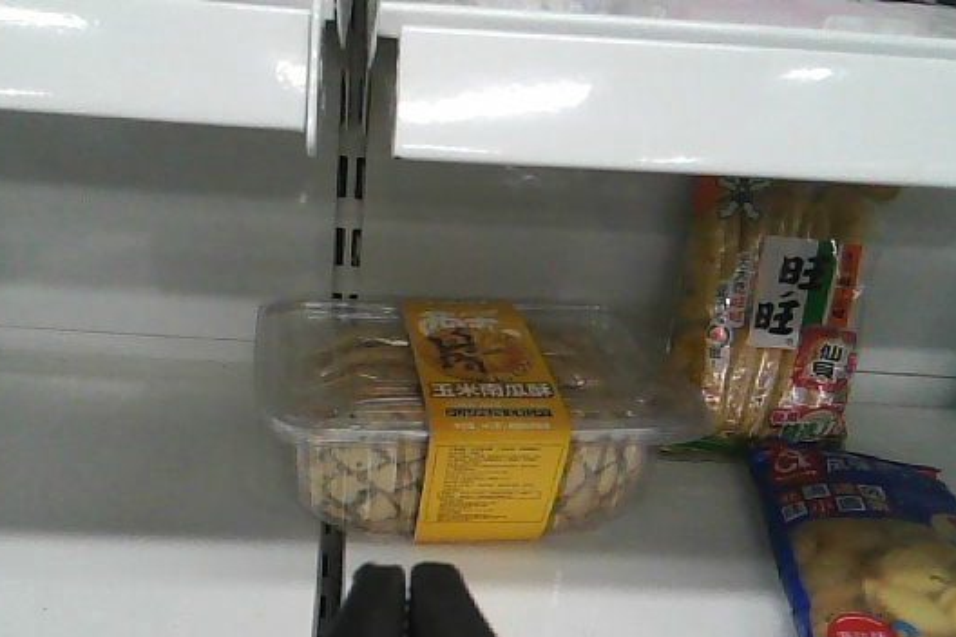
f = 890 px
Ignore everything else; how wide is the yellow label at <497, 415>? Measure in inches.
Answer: About 3in.
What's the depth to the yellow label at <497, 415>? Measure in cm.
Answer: About 45cm.
